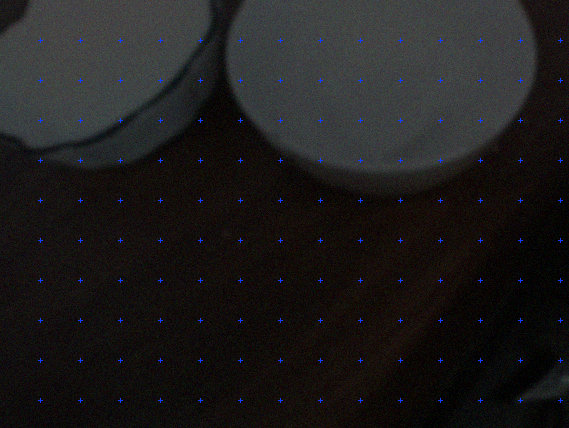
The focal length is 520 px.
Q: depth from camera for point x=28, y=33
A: approx. 27.0 cm
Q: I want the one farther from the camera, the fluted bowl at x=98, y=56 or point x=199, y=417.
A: the fluted bowl at x=98, y=56
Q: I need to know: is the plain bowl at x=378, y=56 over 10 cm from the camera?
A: yep
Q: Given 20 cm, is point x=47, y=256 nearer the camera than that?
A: nope
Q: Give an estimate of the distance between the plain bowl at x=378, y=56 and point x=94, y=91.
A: approx. 15.7 cm
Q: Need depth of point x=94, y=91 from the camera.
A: approx. 27.8 cm
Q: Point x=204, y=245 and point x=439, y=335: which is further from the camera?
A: point x=204, y=245
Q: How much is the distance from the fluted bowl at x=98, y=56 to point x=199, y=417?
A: approx. 20.7 cm
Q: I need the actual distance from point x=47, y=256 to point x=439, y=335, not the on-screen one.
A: approx. 19.5 cm
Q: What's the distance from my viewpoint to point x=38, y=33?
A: approx. 27.2 cm
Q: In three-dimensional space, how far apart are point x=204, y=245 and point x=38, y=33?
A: approx. 16.5 cm
